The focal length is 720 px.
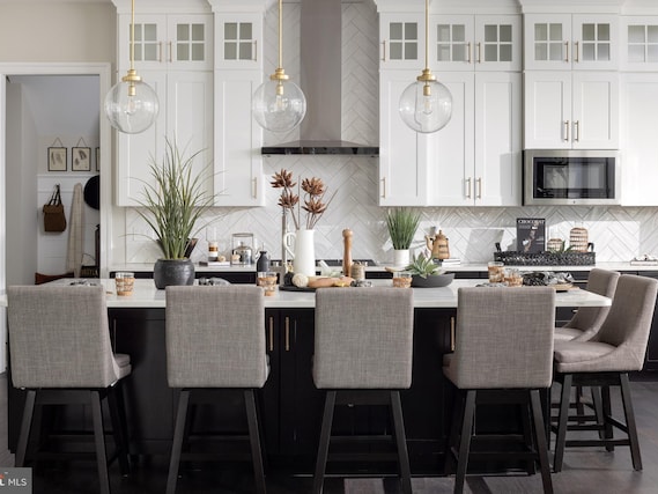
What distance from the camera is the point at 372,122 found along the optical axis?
245 inches

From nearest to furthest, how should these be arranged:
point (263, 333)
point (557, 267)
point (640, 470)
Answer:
1. point (263, 333)
2. point (640, 470)
3. point (557, 267)

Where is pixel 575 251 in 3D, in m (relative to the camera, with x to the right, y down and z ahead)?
(2.03, 0.04, 5.96)

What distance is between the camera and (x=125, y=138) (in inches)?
229

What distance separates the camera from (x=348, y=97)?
6.21m

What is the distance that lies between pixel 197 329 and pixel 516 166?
3.73 metres

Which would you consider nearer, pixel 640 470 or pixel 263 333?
pixel 263 333

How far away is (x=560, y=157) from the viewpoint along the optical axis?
5860mm

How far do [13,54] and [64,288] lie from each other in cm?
387

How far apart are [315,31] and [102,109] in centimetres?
191

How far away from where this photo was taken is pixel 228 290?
3015 millimetres

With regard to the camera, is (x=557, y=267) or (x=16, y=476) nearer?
(x=16, y=476)

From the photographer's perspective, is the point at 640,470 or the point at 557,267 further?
the point at 557,267

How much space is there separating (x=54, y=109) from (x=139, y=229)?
266 cm

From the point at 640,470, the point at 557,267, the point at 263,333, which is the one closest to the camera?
the point at 263,333

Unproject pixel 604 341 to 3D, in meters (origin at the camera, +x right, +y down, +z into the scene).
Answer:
(1.46, 0.50, 3.83)

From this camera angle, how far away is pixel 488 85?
233 inches

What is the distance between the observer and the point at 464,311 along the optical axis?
10.1ft

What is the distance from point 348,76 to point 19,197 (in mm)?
3833

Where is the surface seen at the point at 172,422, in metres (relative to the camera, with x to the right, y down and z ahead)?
(-0.77, 0.86, 3.53)

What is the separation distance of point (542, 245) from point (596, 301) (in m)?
2.74

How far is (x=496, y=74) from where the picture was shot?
5.92 m

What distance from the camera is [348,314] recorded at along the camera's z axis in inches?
119
